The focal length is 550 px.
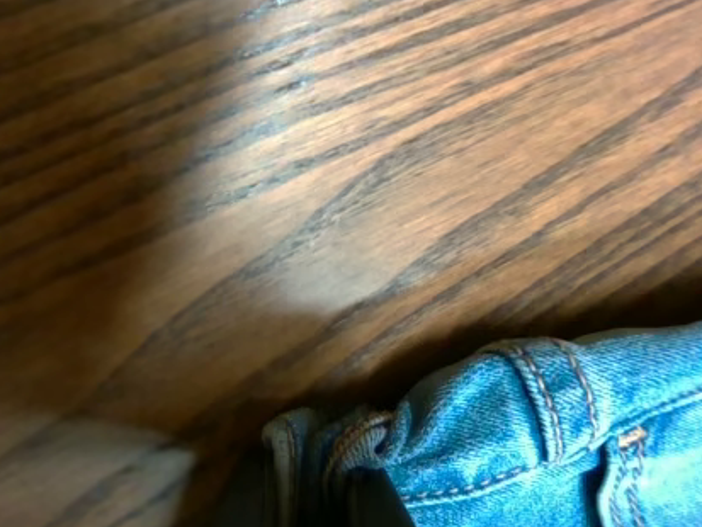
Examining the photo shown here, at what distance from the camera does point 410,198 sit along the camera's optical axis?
0.09 m

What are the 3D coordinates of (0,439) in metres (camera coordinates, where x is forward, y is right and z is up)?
(0.081, -0.054, -0.027)

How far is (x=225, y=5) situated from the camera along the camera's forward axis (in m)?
0.07

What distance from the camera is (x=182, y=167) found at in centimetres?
7.6

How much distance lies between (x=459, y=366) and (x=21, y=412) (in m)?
0.07

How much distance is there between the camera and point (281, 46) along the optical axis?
0.247ft

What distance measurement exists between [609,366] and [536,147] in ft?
0.14

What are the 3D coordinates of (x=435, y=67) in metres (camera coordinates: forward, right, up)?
(0.085, 0.013, 0.030)

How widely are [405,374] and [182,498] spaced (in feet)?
0.15

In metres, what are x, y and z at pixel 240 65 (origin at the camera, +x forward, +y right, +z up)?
(0.074, -0.015, 0.027)

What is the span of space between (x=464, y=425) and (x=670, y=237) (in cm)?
6.3

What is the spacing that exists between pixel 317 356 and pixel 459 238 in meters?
0.03

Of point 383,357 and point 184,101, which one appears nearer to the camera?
point 184,101

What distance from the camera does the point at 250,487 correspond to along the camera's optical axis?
74mm

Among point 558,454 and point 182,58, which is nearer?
point 182,58

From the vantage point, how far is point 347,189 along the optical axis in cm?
8.7

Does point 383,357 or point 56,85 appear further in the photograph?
point 383,357

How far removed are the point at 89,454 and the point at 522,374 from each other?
0.07 metres

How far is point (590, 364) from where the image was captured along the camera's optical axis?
3.90 inches

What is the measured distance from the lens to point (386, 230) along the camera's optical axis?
92 mm

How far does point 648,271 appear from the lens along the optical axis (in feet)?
0.39
